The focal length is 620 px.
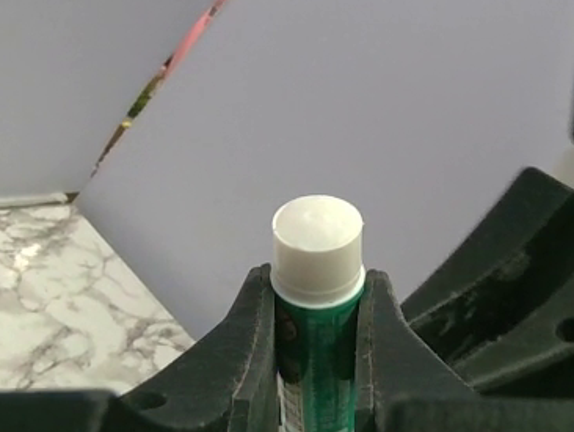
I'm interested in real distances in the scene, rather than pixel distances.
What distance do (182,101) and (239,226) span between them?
19.8 cm

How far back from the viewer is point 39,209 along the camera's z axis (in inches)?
33.92

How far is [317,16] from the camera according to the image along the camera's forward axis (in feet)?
2.632

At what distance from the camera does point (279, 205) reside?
84.5 cm

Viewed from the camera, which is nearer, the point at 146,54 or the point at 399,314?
the point at 399,314

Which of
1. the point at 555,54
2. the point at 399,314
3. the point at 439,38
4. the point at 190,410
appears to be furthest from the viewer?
the point at 439,38

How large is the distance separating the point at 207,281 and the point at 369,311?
79.8 centimetres

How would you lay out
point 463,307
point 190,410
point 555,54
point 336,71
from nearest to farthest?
point 190,410, point 463,307, point 555,54, point 336,71

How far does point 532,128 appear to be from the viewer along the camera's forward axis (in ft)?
2.306

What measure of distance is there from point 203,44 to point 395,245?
1.280 feet

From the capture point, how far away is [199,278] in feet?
2.961

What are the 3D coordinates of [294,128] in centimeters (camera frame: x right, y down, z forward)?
(1.1, -11.8, 82.8)

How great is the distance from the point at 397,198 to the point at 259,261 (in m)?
0.215

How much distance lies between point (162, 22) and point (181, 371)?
79.8cm

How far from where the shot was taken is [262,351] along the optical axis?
9.7cm

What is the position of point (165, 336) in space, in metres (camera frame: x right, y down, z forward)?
(-0.158, 0.158, 0.831)

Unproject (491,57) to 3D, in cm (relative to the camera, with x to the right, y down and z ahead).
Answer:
(24.6, -19.1, 71.6)

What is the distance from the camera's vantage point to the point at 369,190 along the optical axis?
792 millimetres

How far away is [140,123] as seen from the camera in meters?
0.927

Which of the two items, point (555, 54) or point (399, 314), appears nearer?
point (399, 314)

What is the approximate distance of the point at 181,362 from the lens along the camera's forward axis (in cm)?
9.2

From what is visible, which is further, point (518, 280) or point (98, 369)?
point (98, 369)

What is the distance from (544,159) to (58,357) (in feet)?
1.926
